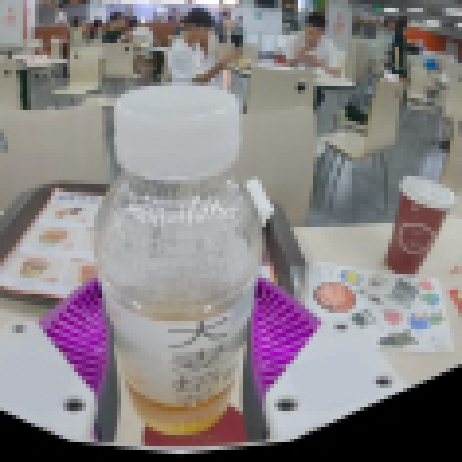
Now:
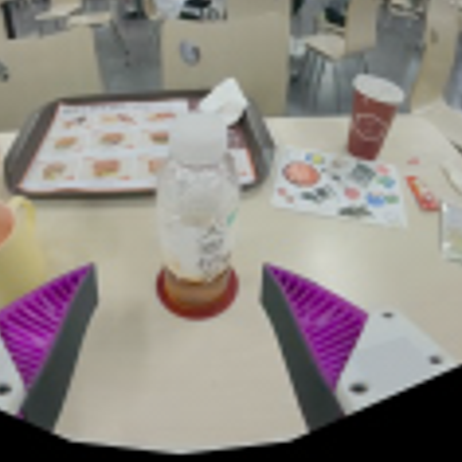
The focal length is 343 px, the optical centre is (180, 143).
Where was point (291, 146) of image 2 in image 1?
[323, 263]
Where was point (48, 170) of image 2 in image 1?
[28, 265]
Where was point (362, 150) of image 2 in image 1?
[403, 265]
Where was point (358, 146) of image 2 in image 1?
[399, 260]
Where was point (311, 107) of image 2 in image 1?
[327, 211]
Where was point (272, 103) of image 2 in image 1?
[295, 210]
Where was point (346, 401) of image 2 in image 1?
on the gripper
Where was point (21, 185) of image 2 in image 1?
out of view
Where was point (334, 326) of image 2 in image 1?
on the gripper
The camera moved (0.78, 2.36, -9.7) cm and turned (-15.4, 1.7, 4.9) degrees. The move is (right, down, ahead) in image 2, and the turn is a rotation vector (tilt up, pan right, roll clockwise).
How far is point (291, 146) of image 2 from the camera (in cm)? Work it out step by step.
Same point in image 1: (323, 263)
Lens distortion: too large to triangulate
Depth by eye ~ 56.1 cm
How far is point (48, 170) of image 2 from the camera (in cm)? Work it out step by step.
Same point in image 1: (28, 265)
Lens distortion: too large to triangulate
Depth by eye ~ 52.3 cm
